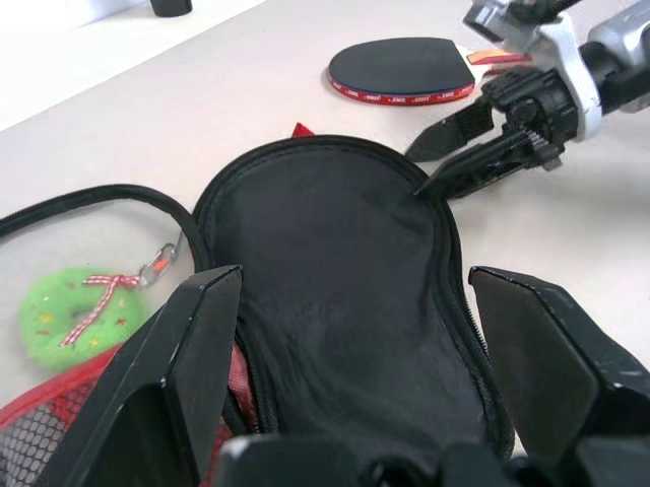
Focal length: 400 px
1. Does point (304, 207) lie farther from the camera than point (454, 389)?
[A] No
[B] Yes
B
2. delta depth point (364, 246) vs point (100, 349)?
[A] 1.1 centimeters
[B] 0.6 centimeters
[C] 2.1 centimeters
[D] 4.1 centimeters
D
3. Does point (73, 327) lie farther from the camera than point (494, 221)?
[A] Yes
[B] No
B
